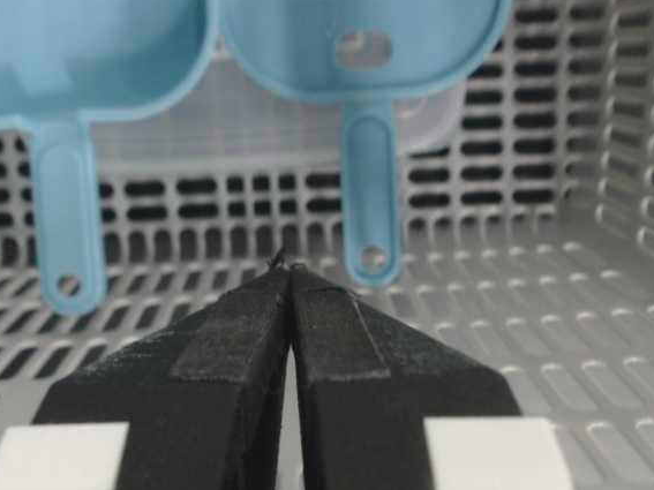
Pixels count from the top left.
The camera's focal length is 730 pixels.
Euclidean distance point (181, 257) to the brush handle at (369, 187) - 14 centimeters
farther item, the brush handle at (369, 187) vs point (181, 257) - point (181, 257)
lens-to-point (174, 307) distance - 37 centimeters
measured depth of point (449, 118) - 34 centimeters
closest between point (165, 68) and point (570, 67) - point (165, 68)
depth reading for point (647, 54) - 36 centimeters
